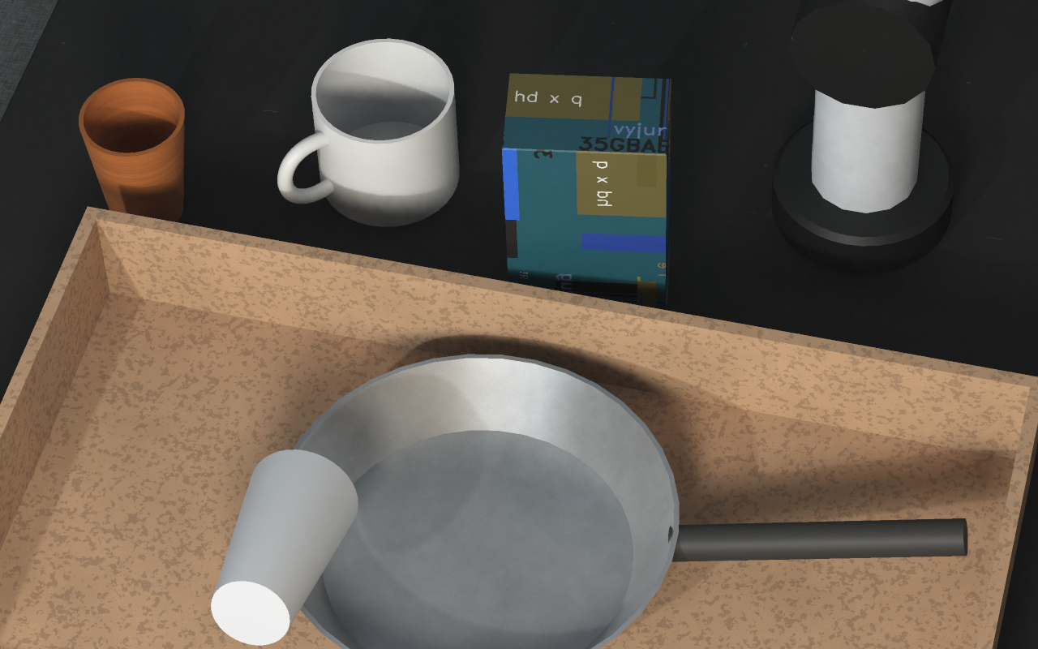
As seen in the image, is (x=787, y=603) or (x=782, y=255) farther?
(x=782, y=255)

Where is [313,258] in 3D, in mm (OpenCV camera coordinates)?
(-126, -41, 2109)

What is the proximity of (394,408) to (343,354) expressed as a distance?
0.078 m

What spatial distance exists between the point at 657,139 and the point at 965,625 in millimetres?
337

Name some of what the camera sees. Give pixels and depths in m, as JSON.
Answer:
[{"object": "mug", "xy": [380, 135], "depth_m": 2.267}, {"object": "box", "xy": [589, 185], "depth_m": 2.045}]

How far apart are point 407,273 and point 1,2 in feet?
5.237

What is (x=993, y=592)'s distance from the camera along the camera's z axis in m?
1.939

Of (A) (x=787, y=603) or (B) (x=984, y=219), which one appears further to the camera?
(B) (x=984, y=219)

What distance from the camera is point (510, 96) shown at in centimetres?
205.2

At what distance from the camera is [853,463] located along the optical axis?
2088mm

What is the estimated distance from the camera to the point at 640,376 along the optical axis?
2118 millimetres

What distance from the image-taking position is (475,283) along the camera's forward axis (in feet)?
6.865

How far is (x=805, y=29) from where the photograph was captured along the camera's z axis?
203.8 cm

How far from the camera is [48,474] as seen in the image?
2100mm

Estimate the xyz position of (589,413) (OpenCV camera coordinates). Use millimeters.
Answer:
(42, 54, 2080)

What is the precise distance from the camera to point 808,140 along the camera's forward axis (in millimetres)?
2212

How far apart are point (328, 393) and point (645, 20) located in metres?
0.378
